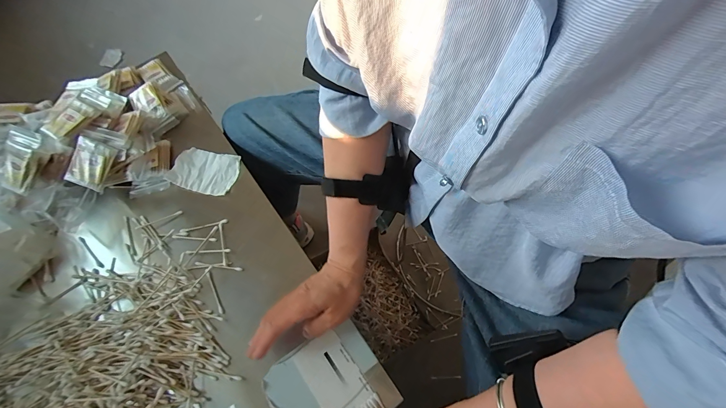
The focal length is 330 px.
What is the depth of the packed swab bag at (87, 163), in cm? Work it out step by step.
Edge pixels: (99, 141), (82, 186)
Actual size: about 7.5 cm
Size in pixels = sqrt((99 - 82)^2 + (186 - 141)^2) = 48 px
Depth = focal length * actual size / size in pixels = 330 * 7.5 / 48 = 51.6 cm
